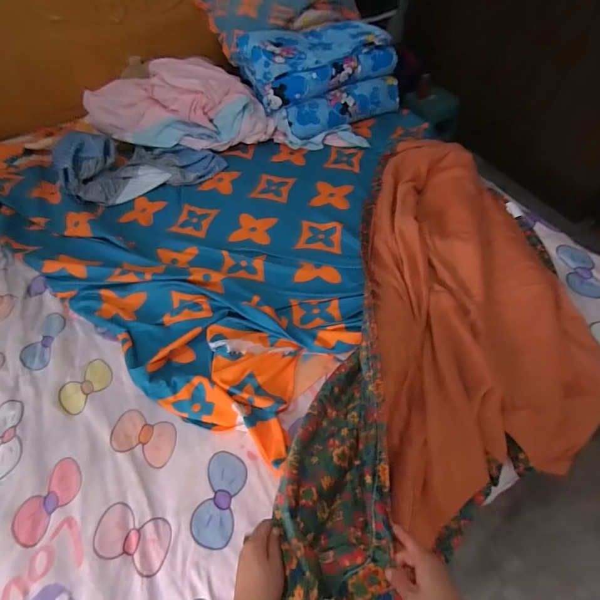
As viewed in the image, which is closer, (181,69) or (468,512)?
(468,512)

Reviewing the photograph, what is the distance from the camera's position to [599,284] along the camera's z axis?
40.23 inches

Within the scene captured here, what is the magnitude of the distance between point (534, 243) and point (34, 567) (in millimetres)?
1496

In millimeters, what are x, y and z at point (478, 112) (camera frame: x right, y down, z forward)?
(1074, -1131, 2196)

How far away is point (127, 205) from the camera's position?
1.36m

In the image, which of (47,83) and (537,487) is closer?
(537,487)

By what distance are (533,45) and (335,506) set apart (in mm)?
2263

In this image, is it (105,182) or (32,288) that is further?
(105,182)

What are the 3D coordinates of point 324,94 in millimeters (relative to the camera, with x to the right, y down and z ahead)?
(100, -828, 1470)

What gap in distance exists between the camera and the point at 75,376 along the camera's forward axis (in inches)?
38.27

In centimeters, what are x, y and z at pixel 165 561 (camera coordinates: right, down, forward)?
(-26.5, 51.6, 71.9)

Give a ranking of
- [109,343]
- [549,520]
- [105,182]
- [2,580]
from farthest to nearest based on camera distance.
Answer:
[105,182] > [549,520] > [109,343] > [2,580]

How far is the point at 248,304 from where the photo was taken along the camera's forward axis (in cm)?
100.6

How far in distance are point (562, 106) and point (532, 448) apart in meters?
1.84

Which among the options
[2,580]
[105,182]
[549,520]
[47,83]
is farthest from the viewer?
[47,83]

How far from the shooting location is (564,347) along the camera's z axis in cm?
85.6

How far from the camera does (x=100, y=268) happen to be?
3.807ft

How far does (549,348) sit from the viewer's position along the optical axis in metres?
0.86

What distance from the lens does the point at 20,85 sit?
1826mm

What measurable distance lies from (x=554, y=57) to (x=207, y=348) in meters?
2.07

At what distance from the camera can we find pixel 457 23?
6.535 feet

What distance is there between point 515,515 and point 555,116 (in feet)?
6.14

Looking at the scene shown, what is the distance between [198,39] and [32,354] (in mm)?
1712
